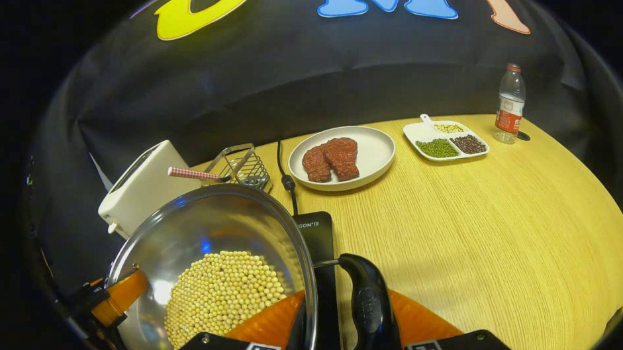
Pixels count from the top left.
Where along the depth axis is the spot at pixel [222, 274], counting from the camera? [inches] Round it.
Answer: That's 7 in.
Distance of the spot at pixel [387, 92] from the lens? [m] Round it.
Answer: It's roughly 0.47 m from the lens.
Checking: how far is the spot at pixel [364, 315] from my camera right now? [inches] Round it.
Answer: It's roughly 3 in from the lens.
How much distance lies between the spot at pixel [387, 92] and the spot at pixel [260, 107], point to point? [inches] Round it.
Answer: I get 12 in.
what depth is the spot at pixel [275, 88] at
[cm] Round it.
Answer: Depth: 48 cm.
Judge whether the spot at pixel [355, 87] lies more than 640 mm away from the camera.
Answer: No.
